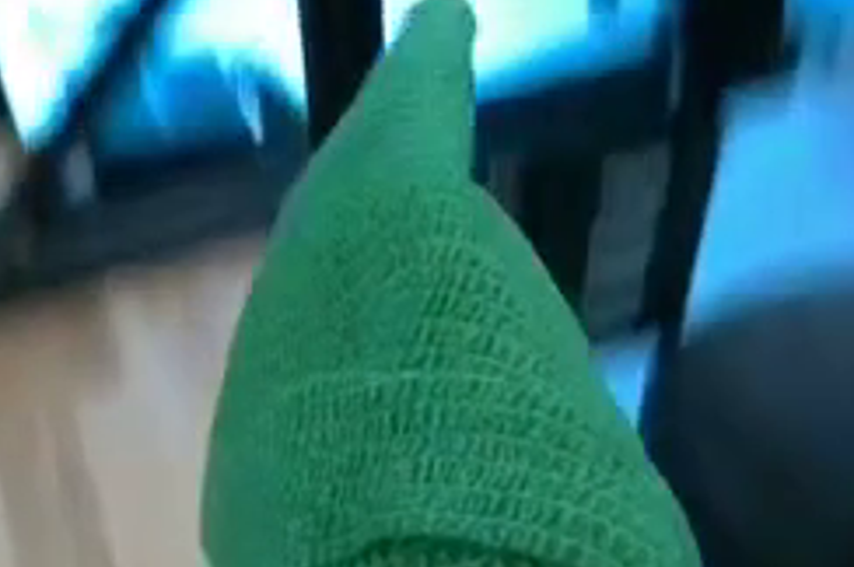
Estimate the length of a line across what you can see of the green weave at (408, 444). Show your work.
True size ≈ 4.0 cm
Endpoints: (204, 530), (595, 367)
Size in pixels = √((595 - 204)² + (530 - 367)²) = 424 px
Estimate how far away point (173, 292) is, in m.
0.646
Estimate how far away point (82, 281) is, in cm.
65.3
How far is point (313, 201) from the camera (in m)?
0.127
